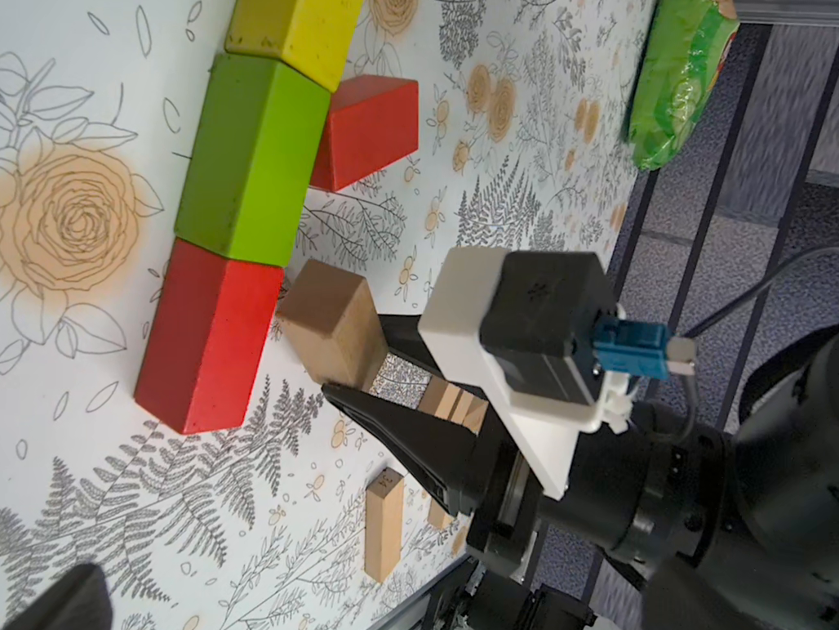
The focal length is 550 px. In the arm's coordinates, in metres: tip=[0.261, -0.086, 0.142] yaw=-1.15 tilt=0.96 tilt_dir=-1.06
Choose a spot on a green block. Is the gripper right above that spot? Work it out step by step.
Green block: at (264, 105)
Spot straight below the gripper: (20, 358)
Error right in the picture: about 0.072 m
Error up in the picture: about 0.063 m
Picture right, in the arm's axes = (cos(yaw), sin(yaw)) = (cos(-1.15), sin(-1.15)) = (0.408, -0.913)
Picture up, in the arm's axes = (-sin(yaw), cos(yaw)) = (0.913, 0.408)
Move = error right * picture right + error up * picture up = 0.072 * (0.408, -0.913) + 0.063 * (0.913, 0.408) = (0.087, -0.040) m
New position = tip + move = (0.261, -0.086) + (0.087, -0.040) = (0.348, -0.126) m
Length of the move = sqrt(0.087^2 + (-0.040)^2) = 0.096 m
Lined up (within 0.02 m)? 0.096 >= 0.02, so no
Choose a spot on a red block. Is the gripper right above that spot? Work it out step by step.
Red block: at (221, 296)
Spot straight below the gripper: (20, 358)
Error right in the picture: about 0.050 m
Error up in the picture: about 0.008 m
Picture right, in the arm's axes = (cos(yaw), sin(yaw)) = (cos(-1.15), sin(-1.15)) = (0.408, -0.913)
Picture up, in the arm's axes = (-sin(yaw), cos(yaw)) = (0.913, 0.408)
Move = error right * picture right + error up * picture up = 0.050 * (0.408, -0.913) + 0.008 * (0.913, 0.408) = (0.028, -0.042) m
New position = tip + move = (0.261, -0.086) + (0.028, -0.042) = (0.289, -0.128) m
Length of the move = sqrt(0.028^2 + (-0.042)^2) = 0.050 m
Lined up (within 0.02 m)? 0.050 >= 0.02, so no
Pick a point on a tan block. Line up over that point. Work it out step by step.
Tan block: at (384, 493)
Spot straight below the gripper: (20, 358)
Error right in the picture: about 0.178 m
Error up in the picture: about -0.176 m
Picture right, in the arm's axes = (cos(yaw), sin(yaw)) = (cos(-1.15), sin(-1.15)) = (0.408, -0.913)
Picture up, in the arm's axes = (-sin(yaw), cos(yaw)) = (0.913, 0.408)
Move = error right * picture right + error up * picture up = 0.178 * (0.408, -0.913) + (-0.176) * (0.913, 0.408) = (-0.088, -0.234) m
New position = tip + move = (0.261, -0.086) + (-0.088, -0.234) = (0.173, -0.320) m
Length of the move = sqrt((-0.088)^2 + (-0.234)^2) = 0.250 m
Already lined up (within 0.02 m)? 0.250 >= 0.02, so no
